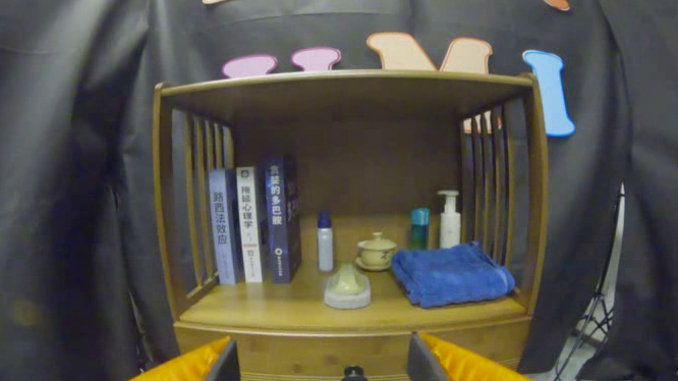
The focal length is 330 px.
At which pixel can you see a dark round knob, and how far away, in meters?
[355,379], 0.384 meters

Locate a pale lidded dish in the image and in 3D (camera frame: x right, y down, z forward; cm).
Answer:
(347,287), at (1.5, 17.3, 49.9)

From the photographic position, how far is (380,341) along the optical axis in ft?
1.351

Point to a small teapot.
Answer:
(376,251)

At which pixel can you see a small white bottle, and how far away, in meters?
(327,241), 0.690 meters

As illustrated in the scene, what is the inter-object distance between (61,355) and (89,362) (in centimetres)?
11.3

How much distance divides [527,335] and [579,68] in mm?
974

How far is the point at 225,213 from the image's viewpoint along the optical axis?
1.969 feet

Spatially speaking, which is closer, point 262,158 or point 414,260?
point 414,260

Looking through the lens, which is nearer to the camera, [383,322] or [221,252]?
[383,322]

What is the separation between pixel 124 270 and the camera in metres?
0.755

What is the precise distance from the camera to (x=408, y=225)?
2.536ft

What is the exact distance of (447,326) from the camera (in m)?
0.419

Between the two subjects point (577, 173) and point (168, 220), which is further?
point (577, 173)

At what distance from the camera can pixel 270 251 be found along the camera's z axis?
0.616 meters

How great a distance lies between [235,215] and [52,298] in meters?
0.489

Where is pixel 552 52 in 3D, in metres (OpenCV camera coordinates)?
(0.682, -0.521, 0.816)

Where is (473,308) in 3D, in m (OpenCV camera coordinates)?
(0.212, 0.204, 0.457)

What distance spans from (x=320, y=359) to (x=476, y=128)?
0.602 m

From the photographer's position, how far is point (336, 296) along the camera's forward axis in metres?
0.493

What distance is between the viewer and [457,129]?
0.766m

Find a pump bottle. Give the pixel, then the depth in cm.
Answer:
(449, 219), 68.4 cm

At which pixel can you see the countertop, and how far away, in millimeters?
(284, 308), 493 millimeters
